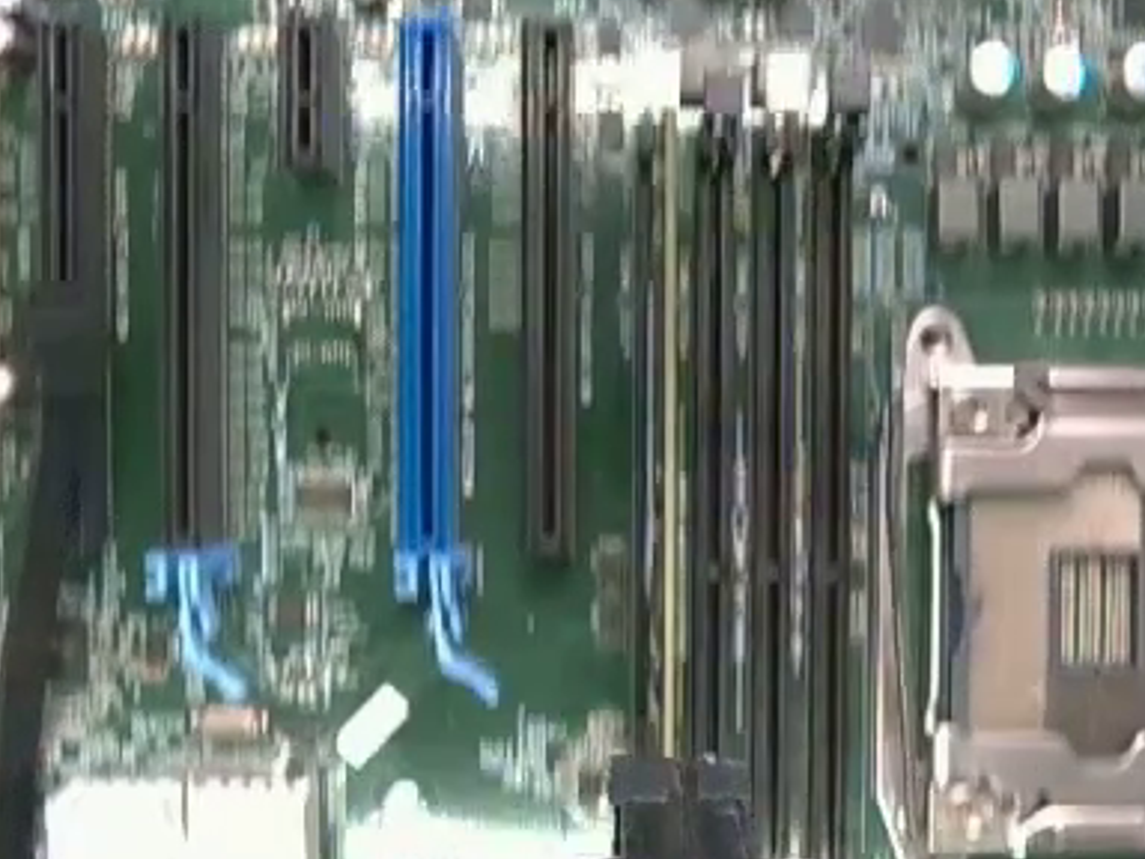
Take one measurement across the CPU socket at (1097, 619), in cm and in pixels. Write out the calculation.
Real size ≈ 8.4 cm
Edges: (1097, 368), (1097, 854)
Size in the image = 854 - 368 = 486 px
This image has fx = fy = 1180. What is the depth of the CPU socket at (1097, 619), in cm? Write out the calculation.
Depth = focal length × real size / size in the image = 1180 × 8.4 / 486 = 20.4 cm
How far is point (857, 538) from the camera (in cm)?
20.5
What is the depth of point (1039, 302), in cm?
20.5
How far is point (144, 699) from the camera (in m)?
0.206
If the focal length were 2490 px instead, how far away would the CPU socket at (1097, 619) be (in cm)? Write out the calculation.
Depth = focal length × real size / size in the image = 2490 × 8.4 / 486 = 43.0 cm
